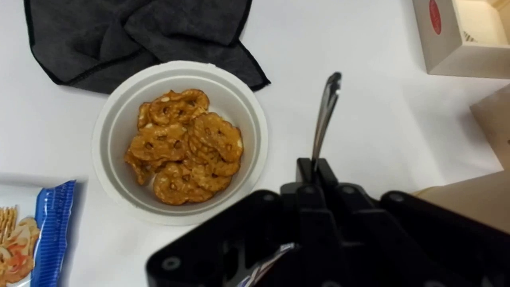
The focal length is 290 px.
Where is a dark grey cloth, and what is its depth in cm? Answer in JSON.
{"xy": [151, 32], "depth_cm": 32.9}
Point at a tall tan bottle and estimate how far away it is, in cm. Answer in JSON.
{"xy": [470, 199], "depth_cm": 20.7}
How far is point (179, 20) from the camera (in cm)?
32.9
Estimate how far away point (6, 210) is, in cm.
26.1
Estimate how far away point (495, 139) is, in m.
0.35
